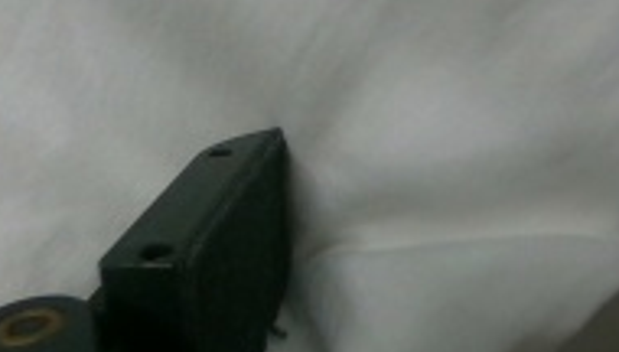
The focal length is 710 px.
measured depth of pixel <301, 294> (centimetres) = 10.5
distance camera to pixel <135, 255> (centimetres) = 7.3
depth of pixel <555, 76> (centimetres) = 10.6
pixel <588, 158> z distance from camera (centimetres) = 10.1
